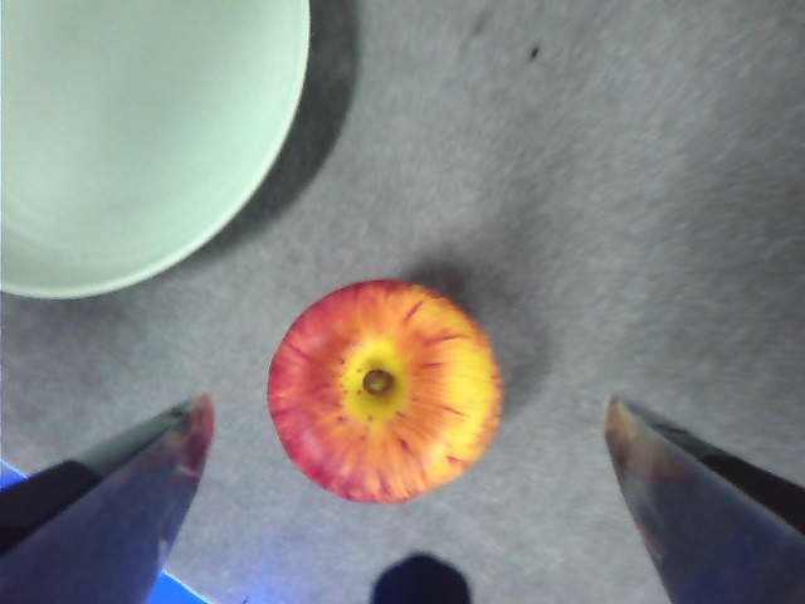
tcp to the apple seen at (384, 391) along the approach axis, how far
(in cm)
2.8
